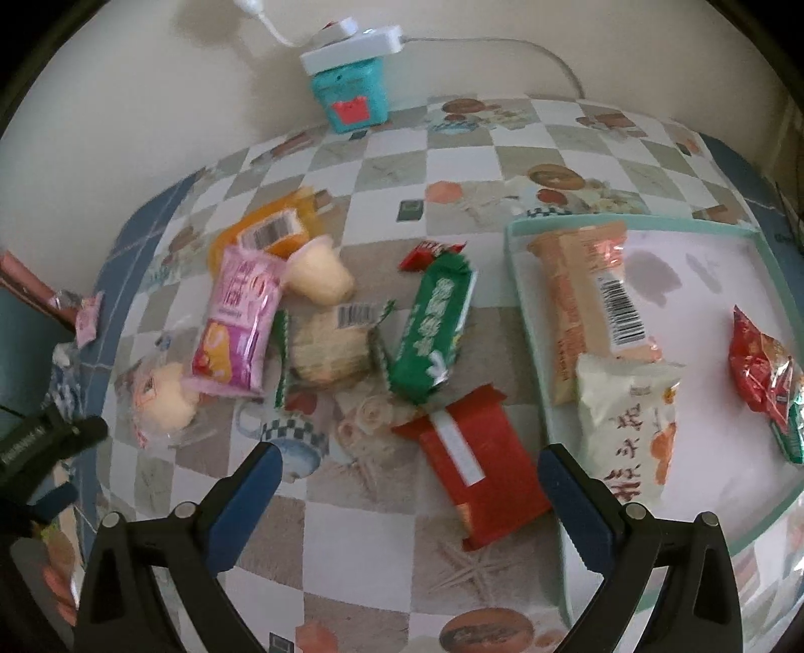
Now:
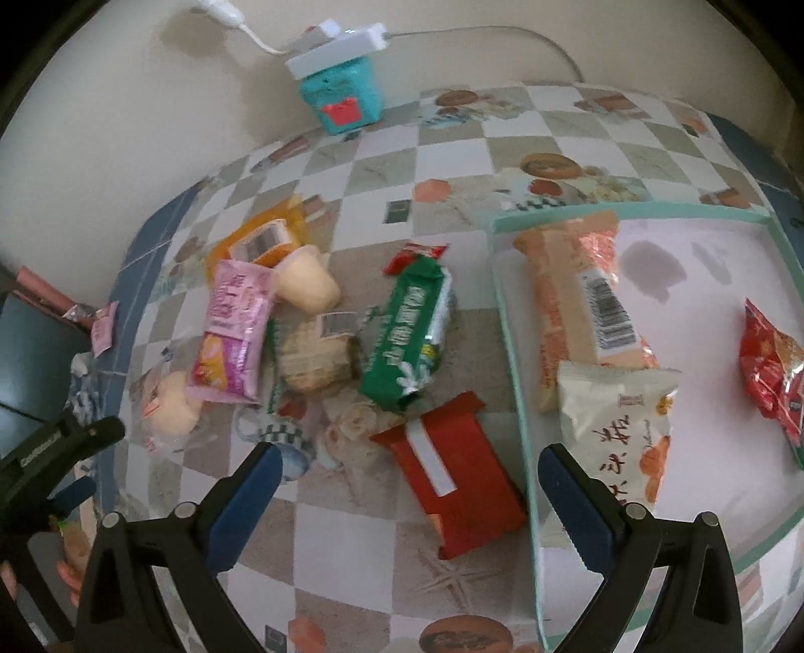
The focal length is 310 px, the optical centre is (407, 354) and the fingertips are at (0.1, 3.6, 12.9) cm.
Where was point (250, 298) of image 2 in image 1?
[261, 286]
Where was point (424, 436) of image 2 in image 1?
[452, 426]
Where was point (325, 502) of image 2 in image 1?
[337, 499]
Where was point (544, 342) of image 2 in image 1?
[562, 338]
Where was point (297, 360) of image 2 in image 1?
[311, 351]
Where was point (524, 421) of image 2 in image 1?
[548, 409]
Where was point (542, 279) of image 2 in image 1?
[560, 279]
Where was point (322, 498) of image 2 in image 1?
[335, 495]
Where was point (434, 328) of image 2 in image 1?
[462, 321]
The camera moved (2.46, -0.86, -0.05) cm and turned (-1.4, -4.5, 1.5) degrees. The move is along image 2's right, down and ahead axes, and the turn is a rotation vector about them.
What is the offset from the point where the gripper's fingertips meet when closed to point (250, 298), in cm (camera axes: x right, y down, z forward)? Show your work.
Same point in image 1: (261, 286)
Lens distortion: too large to triangulate
Depth ≈ 18.9 cm
Right of the camera ≈ -10.7 cm
Down from the camera ≈ -3.8 cm
From the fingertips = (right, down, depth) - fingertips = (-10.7, -3.8, 18.9) - (0.1, 3.6, 12.9) = (-10.8, -7.4, 6.0) cm
Between the fingers? no
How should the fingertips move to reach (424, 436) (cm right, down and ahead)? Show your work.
Same point in image 1: (452, 426)
Lens distortion: small
Corrected for the turn = (452, 426) rotated by (1.4, 4.5, -1.5) degrees = (479, 418)
Disparity in x = 479 - 424 = 55 px
Pixels from centre = 479 - 407 = 72 px
Depth = (focal length * move right - pixels from centre * move ahead) / disparity = (310 * 2.46 - 72 * (-0.05)) / 55 = (762.6 - (-3.6)) / 55 = 766.2 / 55 = 13.9 cm
Right of the camera = (x - centre x) * depth / focal length = (424 - 407) * 13.9 / 310 = 0.8 cm
Down from the camera = (y - centre y) * depth / focal length = (436 - 354) * 13.9 / 310 = 3.7 cm
From the fingertips = (right, down, depth) - fingertips = (0.8, 3.7, 13.9) - (0.1, 3.6, 12.9) = (0.7, 0.1, 1.0) cm
Between the fingers? maybe
